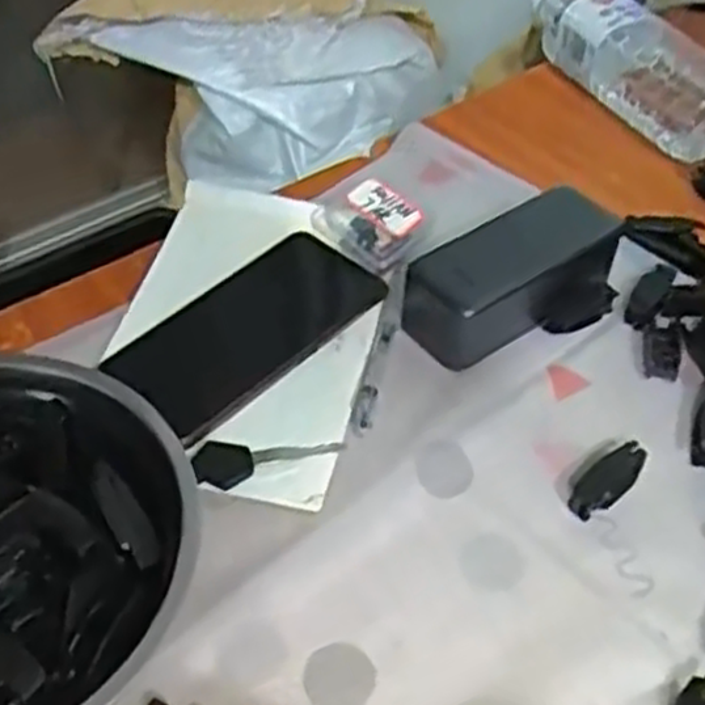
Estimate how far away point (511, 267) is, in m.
0.53
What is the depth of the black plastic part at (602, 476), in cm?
47.6
